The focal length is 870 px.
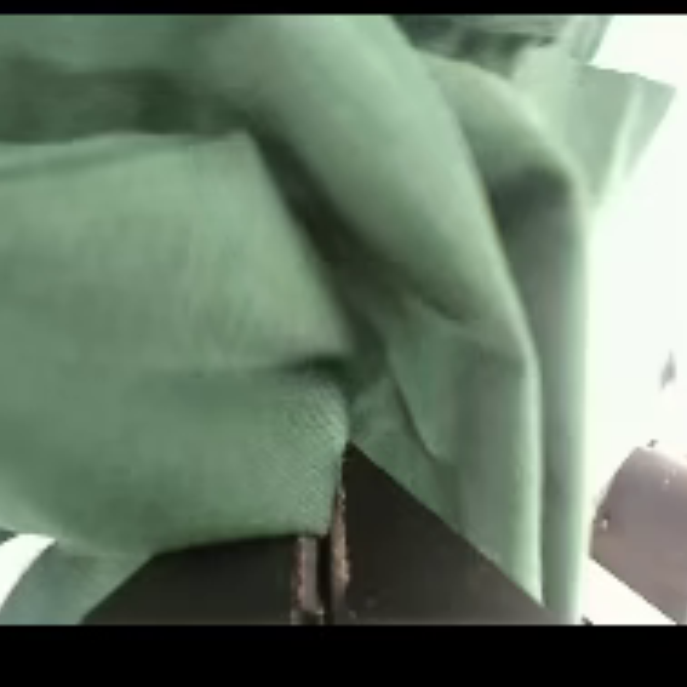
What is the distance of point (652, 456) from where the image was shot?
0.599 m

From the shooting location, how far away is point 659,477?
577 mm

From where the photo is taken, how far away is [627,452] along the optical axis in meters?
0.616

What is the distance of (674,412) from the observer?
26.85 inches

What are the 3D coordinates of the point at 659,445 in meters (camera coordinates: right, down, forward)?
(0.239, 0.077, 0.664)

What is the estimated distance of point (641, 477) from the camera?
0.582m

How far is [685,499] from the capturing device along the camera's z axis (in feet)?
1.834

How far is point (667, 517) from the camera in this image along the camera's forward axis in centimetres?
55.8

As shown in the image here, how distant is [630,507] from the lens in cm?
57.5

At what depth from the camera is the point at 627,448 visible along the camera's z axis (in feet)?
2.021

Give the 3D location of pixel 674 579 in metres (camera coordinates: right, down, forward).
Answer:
(0.206, 0.147, 0.546)
